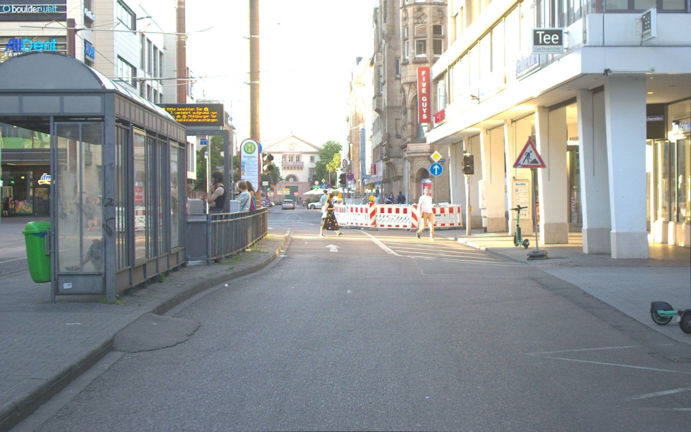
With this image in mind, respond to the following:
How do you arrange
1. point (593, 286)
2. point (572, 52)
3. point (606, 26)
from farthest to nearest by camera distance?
point (572, 52), point (606, 26), point (593, 286)

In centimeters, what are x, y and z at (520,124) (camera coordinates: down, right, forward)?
(-304, 625, 4354)

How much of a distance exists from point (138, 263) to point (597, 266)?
44.6 ft

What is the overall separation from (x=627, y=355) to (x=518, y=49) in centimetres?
2944

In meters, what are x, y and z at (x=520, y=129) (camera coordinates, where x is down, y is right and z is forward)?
(-2.89, 6.26, 43.54)

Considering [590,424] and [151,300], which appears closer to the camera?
[590,424]

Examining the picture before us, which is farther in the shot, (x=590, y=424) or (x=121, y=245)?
(x=121, y=245)

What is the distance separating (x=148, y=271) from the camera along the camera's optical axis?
16937 mm

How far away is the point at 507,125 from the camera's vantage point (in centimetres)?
4815

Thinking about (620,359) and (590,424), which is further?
(620,359)

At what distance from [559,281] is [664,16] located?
7.97 meters

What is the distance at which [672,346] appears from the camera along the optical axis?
13263mm

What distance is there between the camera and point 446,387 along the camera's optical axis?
9.80 metres

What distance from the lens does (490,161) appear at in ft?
182

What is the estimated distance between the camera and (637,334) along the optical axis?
46.6 ft

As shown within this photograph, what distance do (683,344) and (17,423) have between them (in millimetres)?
8068

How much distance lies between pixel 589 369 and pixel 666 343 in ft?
8.59

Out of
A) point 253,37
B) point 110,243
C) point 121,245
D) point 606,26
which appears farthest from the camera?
point 253,37

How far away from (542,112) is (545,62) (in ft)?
23.6

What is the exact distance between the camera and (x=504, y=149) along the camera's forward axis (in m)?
49.5

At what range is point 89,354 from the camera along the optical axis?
10528 mm

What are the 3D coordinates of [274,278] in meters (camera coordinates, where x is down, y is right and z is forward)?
(1.19, -1.23, 22.20)

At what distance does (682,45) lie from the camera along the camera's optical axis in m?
27.6
